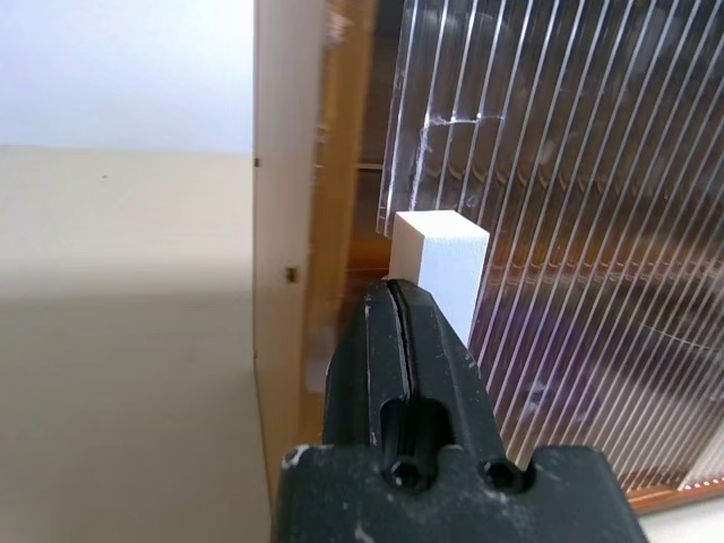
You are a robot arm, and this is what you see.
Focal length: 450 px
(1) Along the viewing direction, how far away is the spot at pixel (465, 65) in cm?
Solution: 10.0 cm
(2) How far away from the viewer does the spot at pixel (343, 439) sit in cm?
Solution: 6.6 cm
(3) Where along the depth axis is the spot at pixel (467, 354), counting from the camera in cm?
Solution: 7.7 cm
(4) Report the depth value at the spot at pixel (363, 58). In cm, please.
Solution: 8.3 cm
